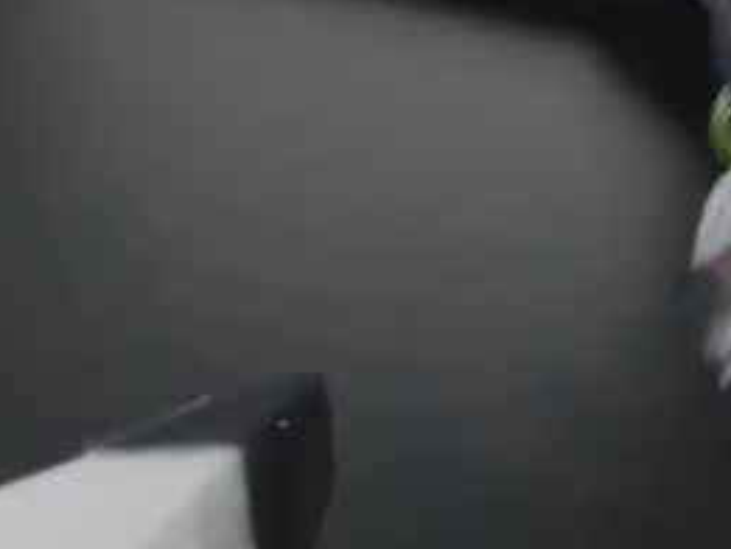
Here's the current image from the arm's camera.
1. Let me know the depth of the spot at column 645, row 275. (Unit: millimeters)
491 mm
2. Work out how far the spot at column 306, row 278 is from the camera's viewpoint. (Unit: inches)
19.0 in
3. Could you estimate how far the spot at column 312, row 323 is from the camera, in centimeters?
46.9 cm
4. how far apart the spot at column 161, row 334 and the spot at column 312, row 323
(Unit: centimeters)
3.8 cm
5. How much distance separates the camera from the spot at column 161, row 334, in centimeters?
46.4 cm
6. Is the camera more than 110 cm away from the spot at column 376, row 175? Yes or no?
no
